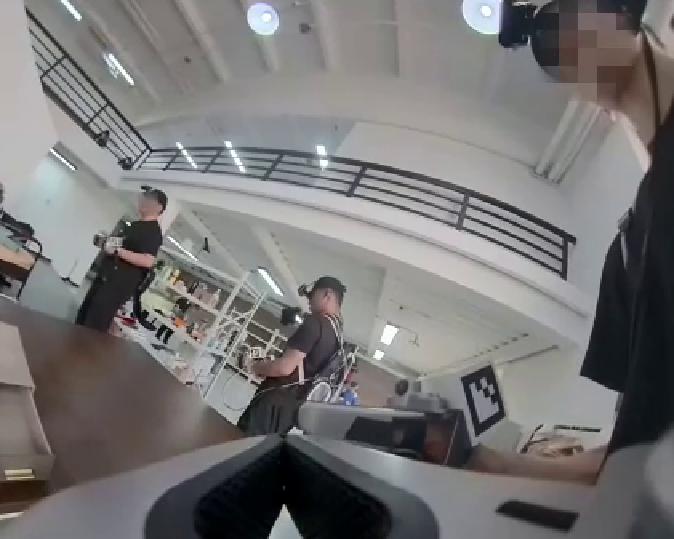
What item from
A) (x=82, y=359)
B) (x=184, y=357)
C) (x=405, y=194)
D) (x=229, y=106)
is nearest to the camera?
(x=82, y=359)

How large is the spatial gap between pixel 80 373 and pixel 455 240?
102.43 inches

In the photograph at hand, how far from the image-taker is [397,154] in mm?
3110

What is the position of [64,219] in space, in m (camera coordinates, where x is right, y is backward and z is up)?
(-5.052, -2.881, 1.276)

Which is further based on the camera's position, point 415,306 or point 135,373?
point 415,306

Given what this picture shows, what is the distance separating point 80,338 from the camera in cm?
53.7

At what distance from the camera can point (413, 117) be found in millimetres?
3316

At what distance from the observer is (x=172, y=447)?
1.286ft

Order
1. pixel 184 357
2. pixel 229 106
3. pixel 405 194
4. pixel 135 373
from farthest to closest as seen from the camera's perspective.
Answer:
pixel 229 106 → pixel 405 194 → pixel 184 357 → pixel 135 373

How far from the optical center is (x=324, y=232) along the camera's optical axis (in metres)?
2.472

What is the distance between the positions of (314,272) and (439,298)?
191.5cm

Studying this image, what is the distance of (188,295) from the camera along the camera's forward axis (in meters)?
2.340

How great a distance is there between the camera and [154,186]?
3290 millimetres

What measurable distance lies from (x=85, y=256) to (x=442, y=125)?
6.812 meters

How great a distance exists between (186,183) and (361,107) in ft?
9.156

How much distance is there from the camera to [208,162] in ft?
11.474

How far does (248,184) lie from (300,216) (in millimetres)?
878

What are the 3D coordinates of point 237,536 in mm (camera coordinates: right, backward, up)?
(-29, -48, -93)

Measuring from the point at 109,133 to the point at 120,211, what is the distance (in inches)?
68.97

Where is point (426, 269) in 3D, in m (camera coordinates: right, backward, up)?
(0.801, -2.204, 0.012)

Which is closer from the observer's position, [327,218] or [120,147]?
[327,218]

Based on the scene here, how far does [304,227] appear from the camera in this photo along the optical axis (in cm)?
252.7

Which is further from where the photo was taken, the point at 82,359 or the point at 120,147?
the point at 120,147
